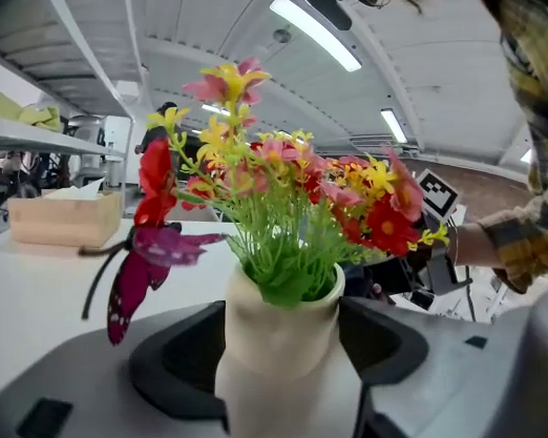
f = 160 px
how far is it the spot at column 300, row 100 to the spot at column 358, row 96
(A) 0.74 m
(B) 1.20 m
B

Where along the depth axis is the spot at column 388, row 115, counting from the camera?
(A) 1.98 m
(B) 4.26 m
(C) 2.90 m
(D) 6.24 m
A

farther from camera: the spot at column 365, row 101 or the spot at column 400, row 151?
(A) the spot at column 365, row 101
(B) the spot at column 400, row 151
B

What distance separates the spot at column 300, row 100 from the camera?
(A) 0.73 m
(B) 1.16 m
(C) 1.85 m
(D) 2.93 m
D

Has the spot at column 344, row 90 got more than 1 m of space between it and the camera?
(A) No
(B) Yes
B

